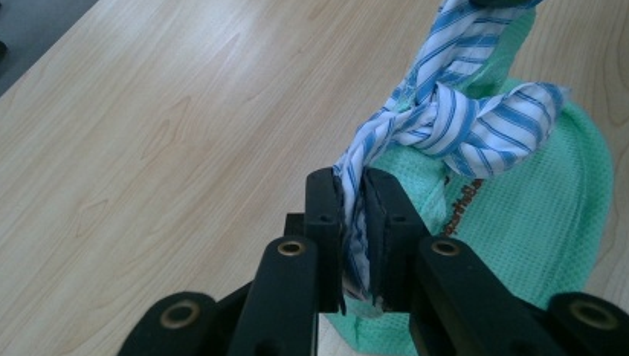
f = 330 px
**Tell me the distance from the viewpoint to the point at (x=147, y=43). Report lengths in cm. Roughly is fine.**
Estimated at 30 cm.

**For the knotted striped cloth at (x=449, y=124) and the point at (x=99, y=211), which is farther from the camera?**
The point at (x=99, y=211), by depth.

**Give me the depth of the point at (x=350, y=52). Report lengths in cm. Roughly is fine.**
About 25 cm from the camera.

**I'd like the distance from the camera to the point at (x=536, y=57). Report lengths in cm. Roughly is fine.**
That's 22 cm.

**Which is the more faraway one, the point at (x=309, y=54) or the point at (x=402, y=148)?**
The point at (x=309, y=54), by depth.

**Depth estimate for the point at (x=530, y=168), please. Report lengths in cm. Roughly is fine.**
Around 19 cm.

